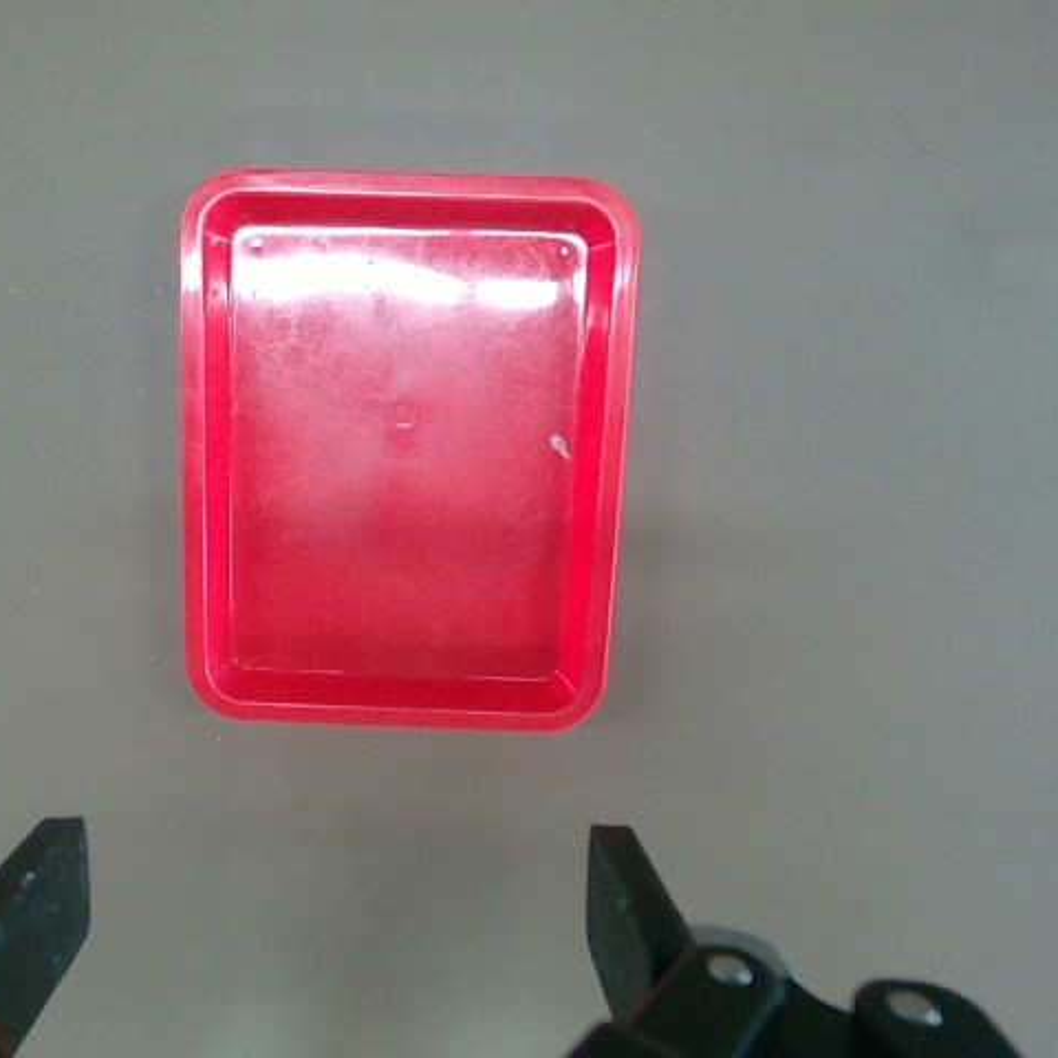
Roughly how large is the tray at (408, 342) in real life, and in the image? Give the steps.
Actual size ≈ 33.1 cm
Edge pixels: (393, 723), (412, 175)
Apparent size = √((412 - 393)² + (723 - 175)²) = 548 px
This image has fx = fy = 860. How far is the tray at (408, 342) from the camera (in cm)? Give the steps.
Depth = focal length × actual size / apparent size = 860 × 33.1 / 548 = 51.9 cm
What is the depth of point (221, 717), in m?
0.578
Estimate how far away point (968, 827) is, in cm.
57.8
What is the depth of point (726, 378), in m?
0.529
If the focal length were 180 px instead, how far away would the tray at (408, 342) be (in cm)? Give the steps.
Depth = focal length × actual size / apparent size = 180 × 33.1 / 548 = 10.9 cm
